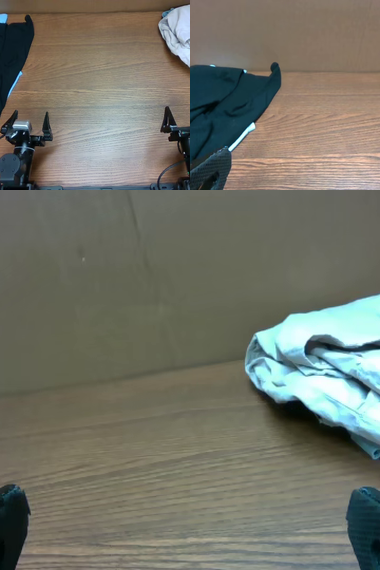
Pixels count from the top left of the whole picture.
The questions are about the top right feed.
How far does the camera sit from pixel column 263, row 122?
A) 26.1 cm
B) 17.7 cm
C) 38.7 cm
C) 38.7 cm
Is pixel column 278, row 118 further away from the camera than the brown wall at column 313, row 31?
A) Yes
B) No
B) No
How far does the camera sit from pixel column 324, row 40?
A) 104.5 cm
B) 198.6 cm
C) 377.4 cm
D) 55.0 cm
D) 55.0 cm
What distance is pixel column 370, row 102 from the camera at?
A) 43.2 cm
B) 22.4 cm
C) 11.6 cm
A) 43.2 cm
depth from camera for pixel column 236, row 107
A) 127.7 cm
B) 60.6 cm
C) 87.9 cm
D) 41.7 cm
D) 41.7 cm
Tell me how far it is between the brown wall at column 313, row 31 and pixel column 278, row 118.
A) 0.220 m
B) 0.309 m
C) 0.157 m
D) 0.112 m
B) 0.309 m
